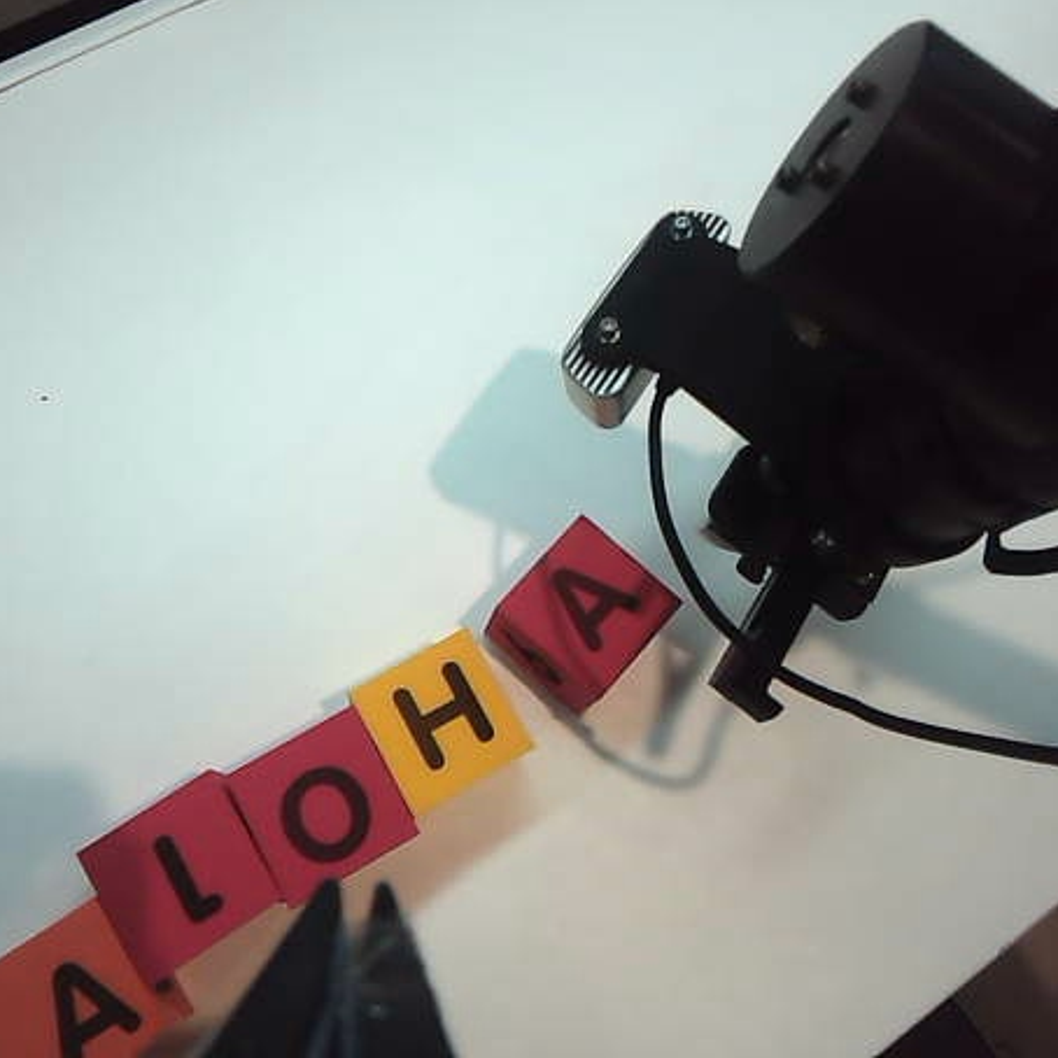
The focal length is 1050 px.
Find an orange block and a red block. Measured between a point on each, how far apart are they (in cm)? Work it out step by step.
Orange block: at (66, 998), depth ≈ 34.6 cm
Red block: at (320, 800), depth ≈ 37.0 cm
Offset in the image plane ≈ 9.8 cm
Depth offset = 37.0 − 34.6 = 2.4 cm
Total distance = √(offset in the image plane² + depth offset²) = √(9.8² + 2.4²) = 10.1 cm
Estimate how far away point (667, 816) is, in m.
0.422
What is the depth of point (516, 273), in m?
0.492
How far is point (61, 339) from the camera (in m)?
0.469
